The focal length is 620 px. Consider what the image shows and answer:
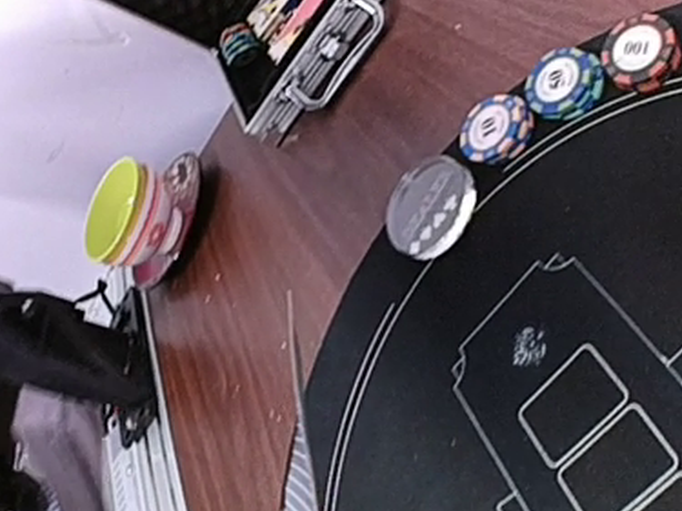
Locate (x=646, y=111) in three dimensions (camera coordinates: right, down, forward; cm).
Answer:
(14.3, -6.8, 26.0)

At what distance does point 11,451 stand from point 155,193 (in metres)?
0.387

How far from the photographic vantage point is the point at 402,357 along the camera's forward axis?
33.4 cm

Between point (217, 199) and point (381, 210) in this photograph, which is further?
point (217, 199)

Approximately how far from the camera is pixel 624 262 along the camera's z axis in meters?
0.247

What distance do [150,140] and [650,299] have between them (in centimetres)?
63.4

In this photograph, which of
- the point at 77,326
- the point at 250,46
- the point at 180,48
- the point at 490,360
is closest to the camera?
the point at 77,326

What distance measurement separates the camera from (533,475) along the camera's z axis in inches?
9.72

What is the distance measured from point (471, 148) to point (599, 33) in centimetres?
9.6

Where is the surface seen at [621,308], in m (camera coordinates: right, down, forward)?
(0.118, 0.022, 0.242)

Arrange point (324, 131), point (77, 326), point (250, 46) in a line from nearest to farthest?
1. point (77, 326)
2. point (324, 131)
3. point (250, 46)

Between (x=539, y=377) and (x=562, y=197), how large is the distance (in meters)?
0.087

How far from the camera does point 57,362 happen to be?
0.184m

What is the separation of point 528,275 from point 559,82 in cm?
10.0

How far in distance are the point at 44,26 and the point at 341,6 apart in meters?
0.360

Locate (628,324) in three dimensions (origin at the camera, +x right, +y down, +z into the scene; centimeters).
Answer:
(11.9, 2.8, 23.7)

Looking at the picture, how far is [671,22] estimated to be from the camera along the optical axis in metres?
0.259

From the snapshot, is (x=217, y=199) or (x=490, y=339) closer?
(x=490, y=339)

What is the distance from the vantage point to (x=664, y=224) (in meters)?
0.237

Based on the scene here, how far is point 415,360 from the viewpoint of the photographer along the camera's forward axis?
0.325 meters

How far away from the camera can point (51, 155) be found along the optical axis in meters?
0.691

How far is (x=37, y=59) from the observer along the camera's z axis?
62.0cm

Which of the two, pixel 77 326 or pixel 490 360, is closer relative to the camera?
pixel 77 326
